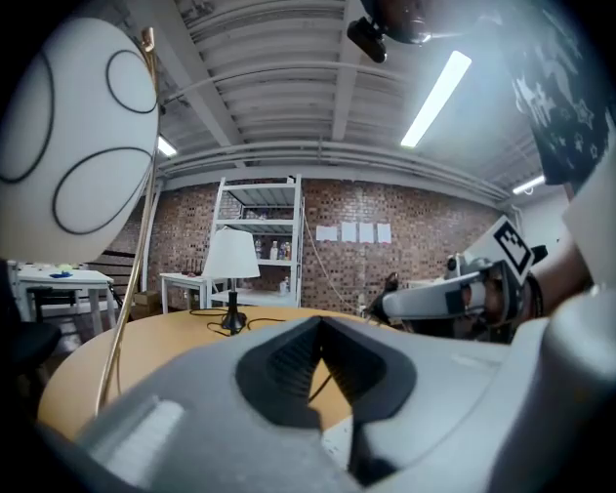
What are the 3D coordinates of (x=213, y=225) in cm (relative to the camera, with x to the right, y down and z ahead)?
(-101.9, -22.9, 142.1)

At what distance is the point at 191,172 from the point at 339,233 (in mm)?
2867

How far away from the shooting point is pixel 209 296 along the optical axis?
1.307 meters

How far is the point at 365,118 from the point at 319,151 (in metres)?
0.766

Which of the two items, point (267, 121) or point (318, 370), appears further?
point (267, 121)

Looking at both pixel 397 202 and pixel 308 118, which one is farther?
pixel 397 202

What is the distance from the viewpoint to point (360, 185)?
2.044 metres

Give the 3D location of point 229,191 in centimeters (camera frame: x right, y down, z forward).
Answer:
(-92.0, -64.0, 155.5)

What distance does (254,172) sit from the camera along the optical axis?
2.120 meters

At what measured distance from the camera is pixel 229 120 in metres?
1.410

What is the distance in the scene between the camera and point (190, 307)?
177.0 cm

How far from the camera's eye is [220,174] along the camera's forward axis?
7.001ft

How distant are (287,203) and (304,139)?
1.065m

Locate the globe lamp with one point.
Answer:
(65,143)

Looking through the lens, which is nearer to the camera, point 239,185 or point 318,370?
point 318,370

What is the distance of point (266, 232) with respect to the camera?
196.1cm

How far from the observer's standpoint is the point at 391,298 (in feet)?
0.402

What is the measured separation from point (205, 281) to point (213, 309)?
107.8 cm
